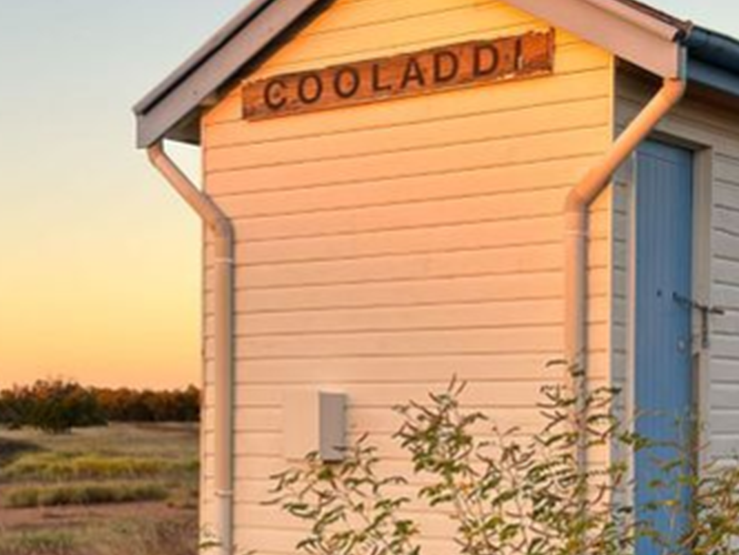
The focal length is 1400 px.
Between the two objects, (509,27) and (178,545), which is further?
(178,545)

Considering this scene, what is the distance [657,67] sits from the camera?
7280 millimetres

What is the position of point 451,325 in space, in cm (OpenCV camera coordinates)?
(47, 28, 813)

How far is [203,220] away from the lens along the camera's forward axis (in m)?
9.34

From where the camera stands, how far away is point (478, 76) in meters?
8.19

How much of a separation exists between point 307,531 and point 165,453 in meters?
41.6

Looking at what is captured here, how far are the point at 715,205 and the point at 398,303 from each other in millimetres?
1993

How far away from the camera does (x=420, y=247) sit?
8.33 metres

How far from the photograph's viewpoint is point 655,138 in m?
8.15

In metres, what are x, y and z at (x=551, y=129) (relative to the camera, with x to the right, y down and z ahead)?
(1.00, -0.81, 7.84)

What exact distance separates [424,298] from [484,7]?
1.70 metres

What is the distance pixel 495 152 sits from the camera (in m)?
8.06

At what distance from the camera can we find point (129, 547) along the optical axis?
17.1 metres

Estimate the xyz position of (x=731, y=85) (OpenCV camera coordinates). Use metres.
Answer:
(2.01, -1.06, 7.93)

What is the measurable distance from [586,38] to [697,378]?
2.12 m

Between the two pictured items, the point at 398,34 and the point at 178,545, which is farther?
the point at 178,545

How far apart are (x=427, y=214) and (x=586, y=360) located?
1.43 metres

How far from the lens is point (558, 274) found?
7.71 m

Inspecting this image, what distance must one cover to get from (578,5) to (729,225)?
1.84 metres

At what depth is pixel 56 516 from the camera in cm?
2542
